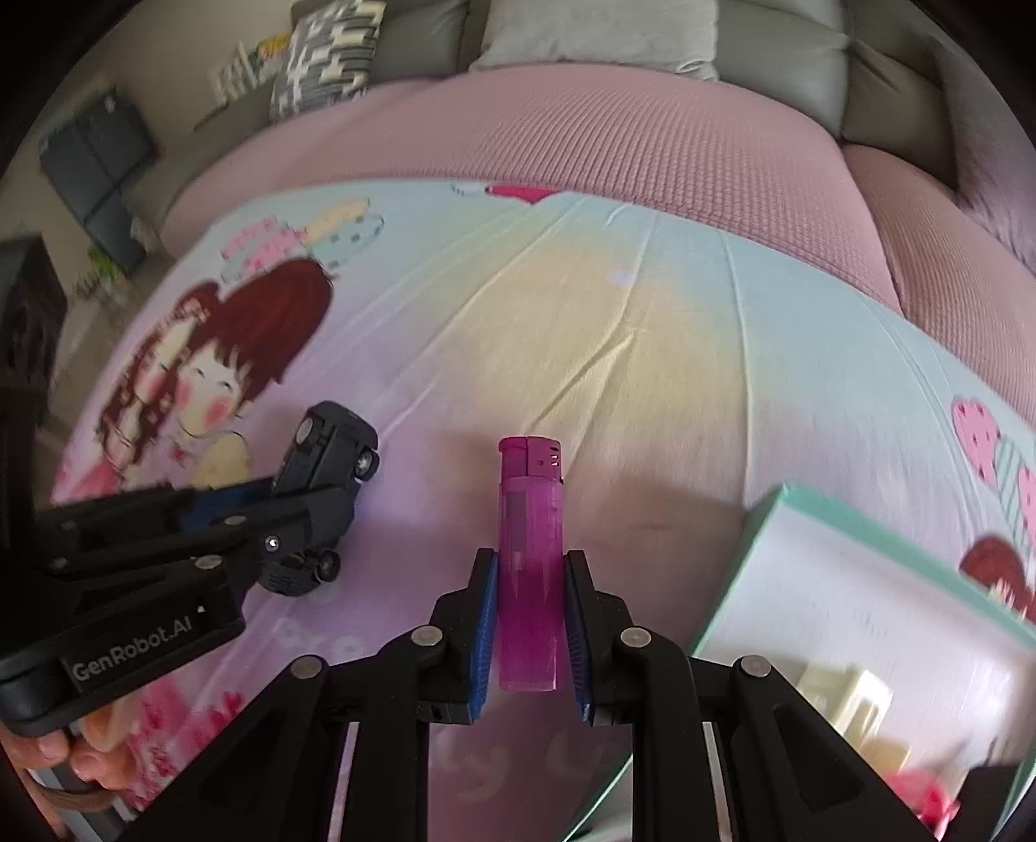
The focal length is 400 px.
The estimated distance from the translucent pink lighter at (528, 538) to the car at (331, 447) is 3.1 inches.
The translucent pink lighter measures 0.7 inches across.
